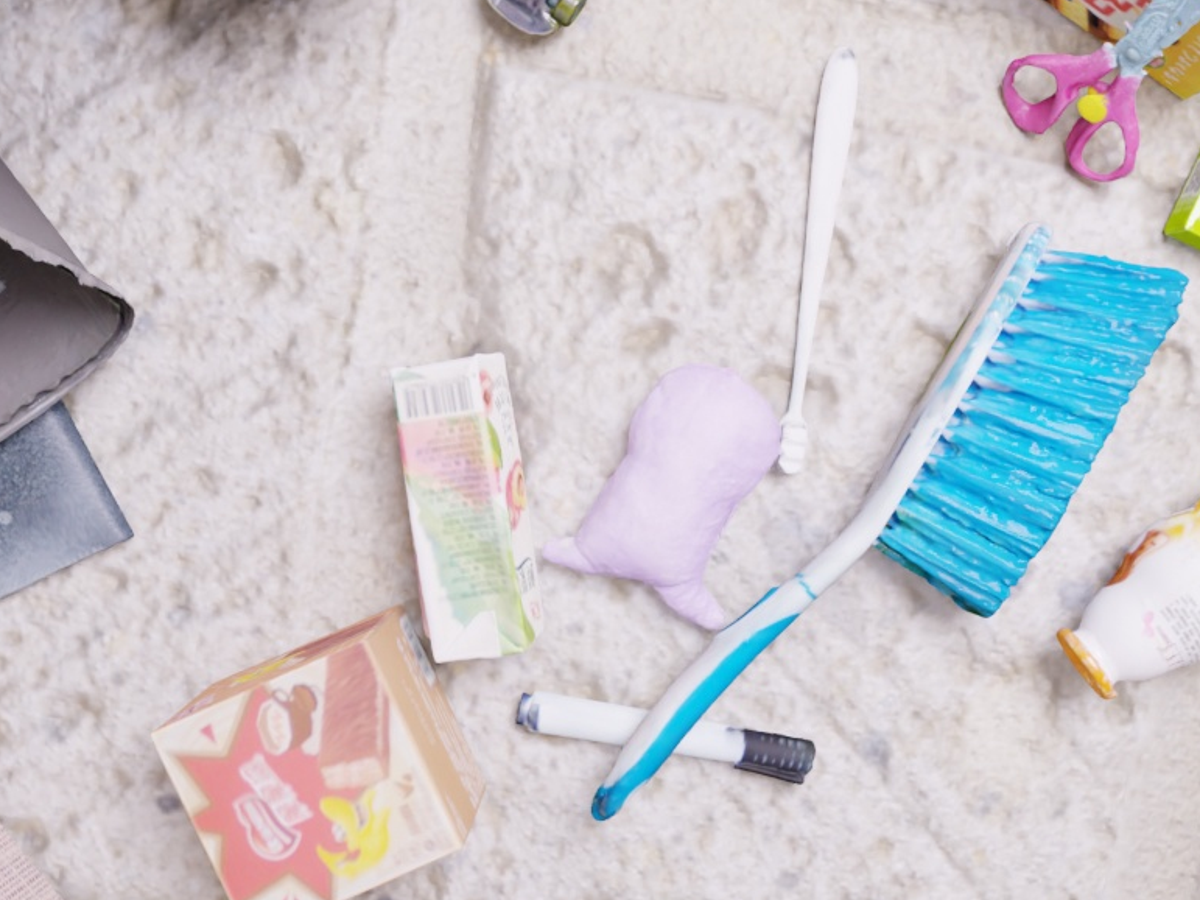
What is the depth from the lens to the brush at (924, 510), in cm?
59.2
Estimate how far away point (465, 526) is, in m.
0.567
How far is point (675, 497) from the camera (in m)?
0.579
